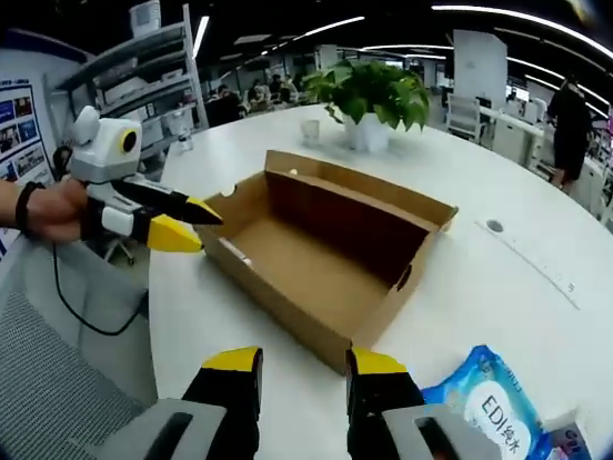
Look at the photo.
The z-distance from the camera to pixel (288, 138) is 889 millimetres.
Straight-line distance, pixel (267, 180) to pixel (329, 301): 237 millimetres.
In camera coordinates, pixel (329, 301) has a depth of 272 millimetres.
